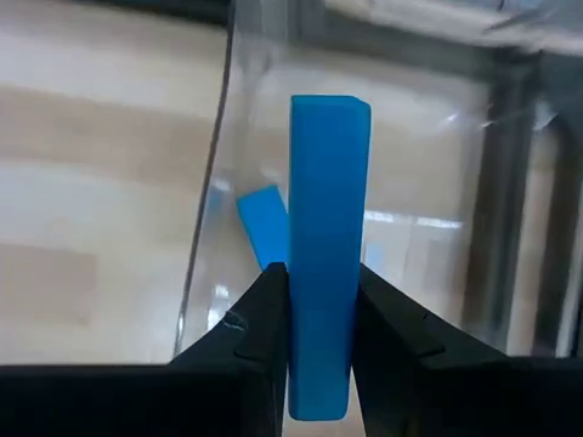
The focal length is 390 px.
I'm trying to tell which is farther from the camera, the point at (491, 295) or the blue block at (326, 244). The point at (491, 295) is further.
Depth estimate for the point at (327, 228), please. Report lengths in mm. 79 millimeters from the camera.
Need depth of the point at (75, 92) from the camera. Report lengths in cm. Depth: 22.3 centimeters.
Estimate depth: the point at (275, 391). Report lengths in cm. Roughly 6.1 centimeters from the viewpoint.
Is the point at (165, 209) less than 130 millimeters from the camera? no
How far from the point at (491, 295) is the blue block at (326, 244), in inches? About 8.3 inches, straight-line.
